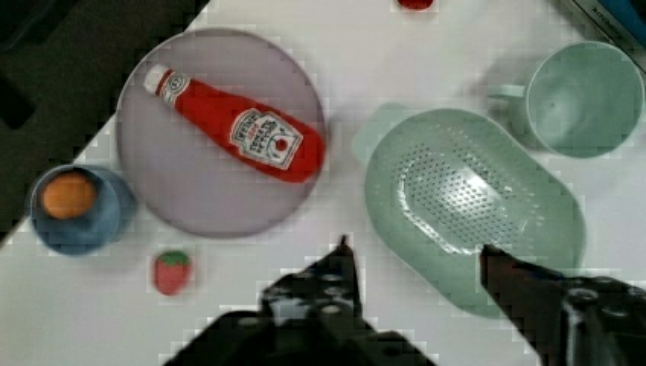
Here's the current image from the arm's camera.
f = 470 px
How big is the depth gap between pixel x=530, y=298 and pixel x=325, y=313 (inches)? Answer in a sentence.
The depth of pixel x=530, y=298 minus the depth of pixel x=325, y=313 comes out to 1.4 in.

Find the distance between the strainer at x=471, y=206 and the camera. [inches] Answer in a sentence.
From the lens, the strainer at x=471, y=206 is about 21.2 in away.

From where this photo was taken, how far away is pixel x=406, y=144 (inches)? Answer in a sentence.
Pixel x=406, y=144 appears at a camera distance of 20.8 in.

